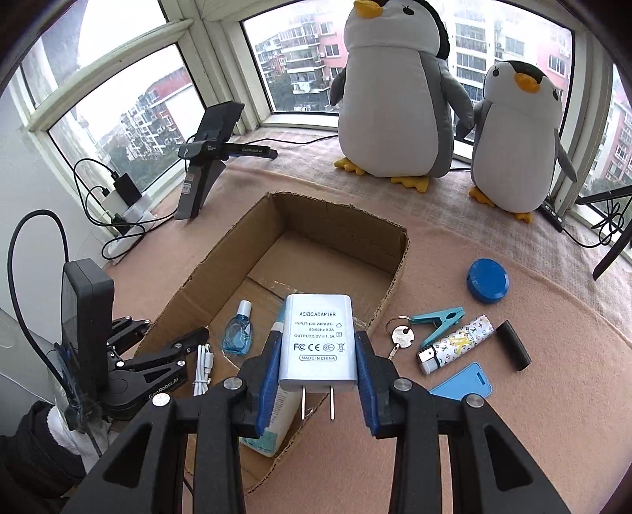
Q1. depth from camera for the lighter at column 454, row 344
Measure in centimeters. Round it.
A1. Roughly 18 centimeters

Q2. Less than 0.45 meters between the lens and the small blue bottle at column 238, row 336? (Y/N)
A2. Y

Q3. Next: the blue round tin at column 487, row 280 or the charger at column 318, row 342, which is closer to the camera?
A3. The charger

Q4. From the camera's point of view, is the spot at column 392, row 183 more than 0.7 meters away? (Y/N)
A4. N

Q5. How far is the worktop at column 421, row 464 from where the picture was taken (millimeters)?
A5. Roughly 44 millimeters

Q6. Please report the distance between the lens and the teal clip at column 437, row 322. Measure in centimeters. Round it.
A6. Roughly 21 centimeters

